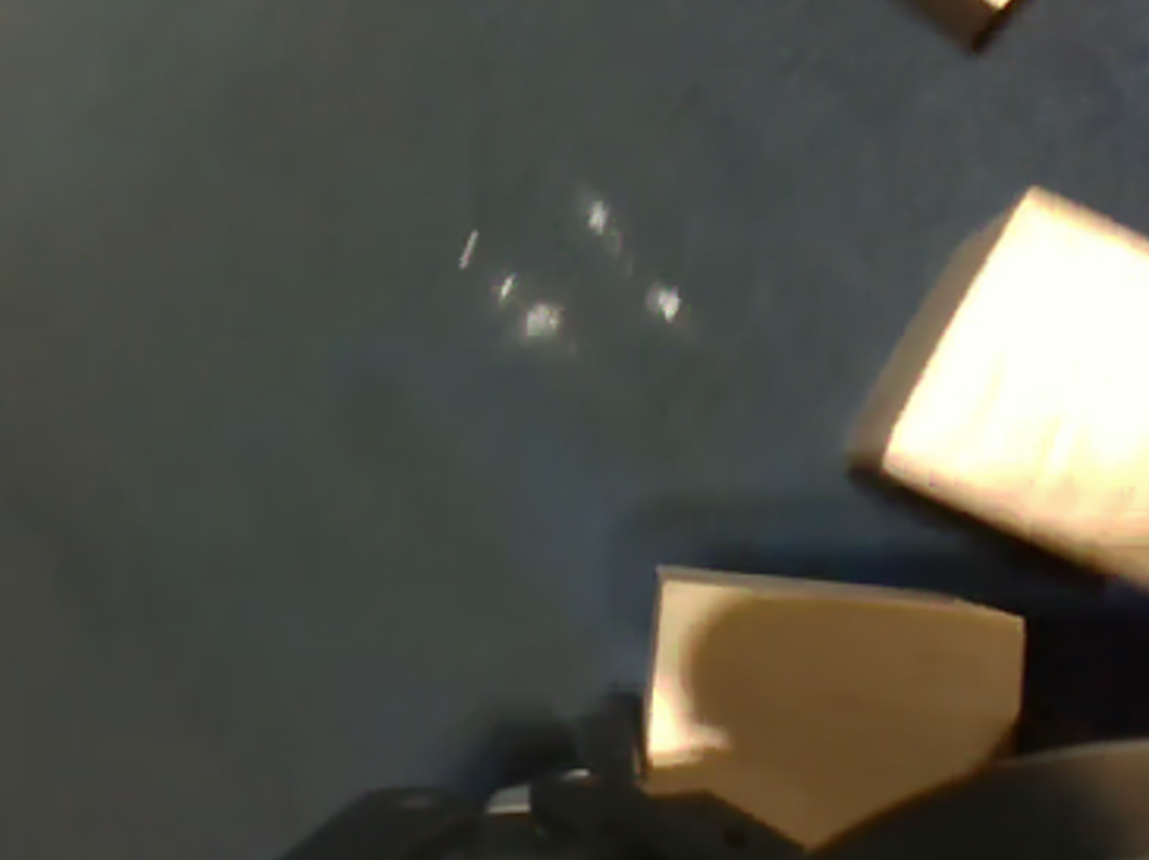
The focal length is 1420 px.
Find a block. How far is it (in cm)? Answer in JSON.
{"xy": [1087, 362], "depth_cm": 22.2}
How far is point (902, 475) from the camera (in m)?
0.231
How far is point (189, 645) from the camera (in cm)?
28.0
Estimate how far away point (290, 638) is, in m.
0.279
